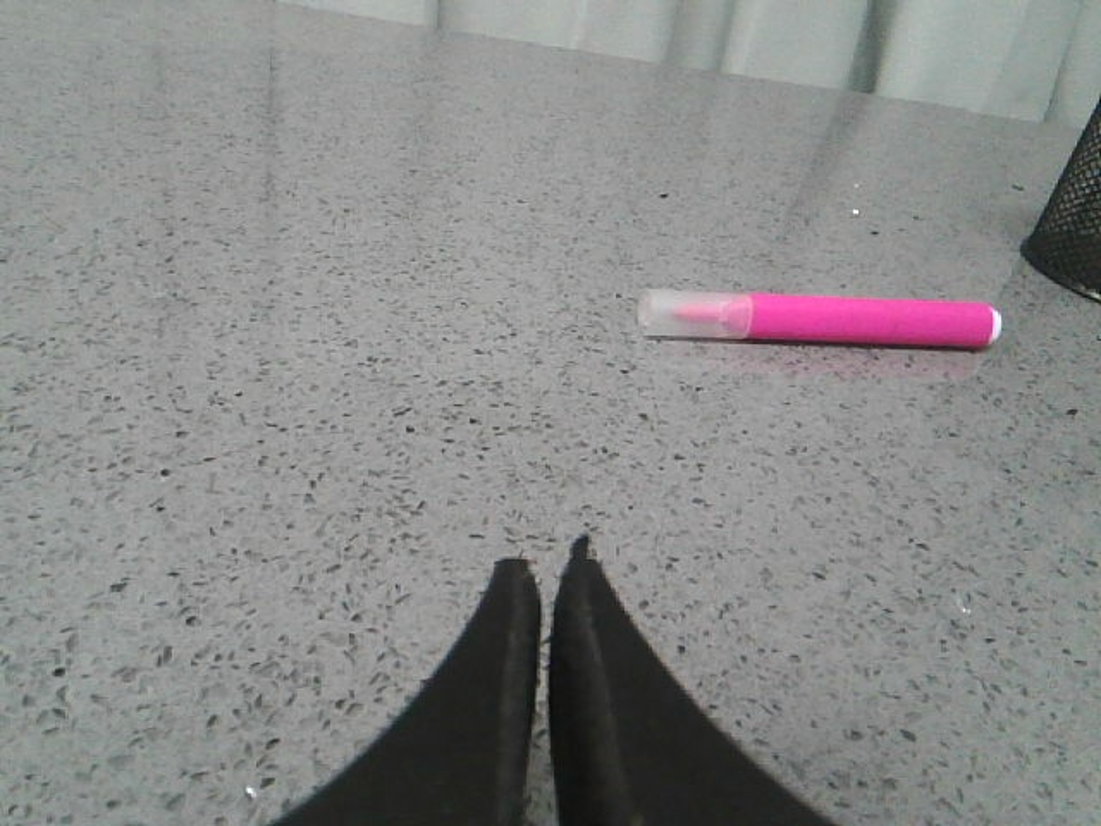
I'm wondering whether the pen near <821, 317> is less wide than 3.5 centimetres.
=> Yes.
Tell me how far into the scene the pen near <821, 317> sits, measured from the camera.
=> 28.9 centimetres.
